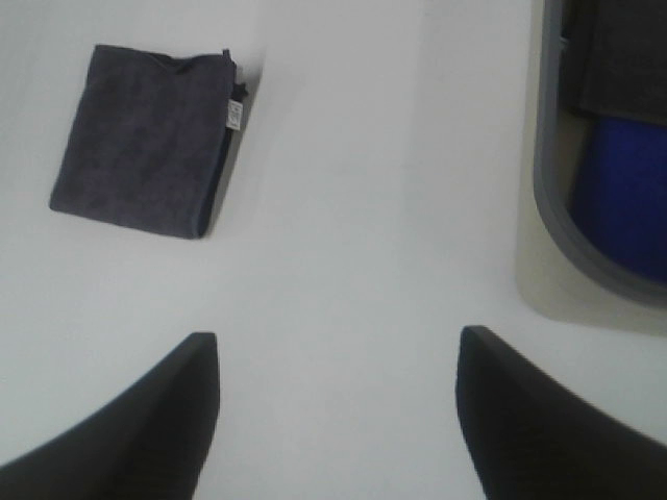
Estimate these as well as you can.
Q: How far does the tag lie from the point of view of this shot in metres? Number only.
A: 0.467
Q: Does a 0.069m opening suffice to grasp the folded towel across its width? True or false?
A: false
Q: What's the as-the-crow-flies distance from the tag at [235, 114] to the folded towel at [141, 141] in metres? Number only.
A: 0.090
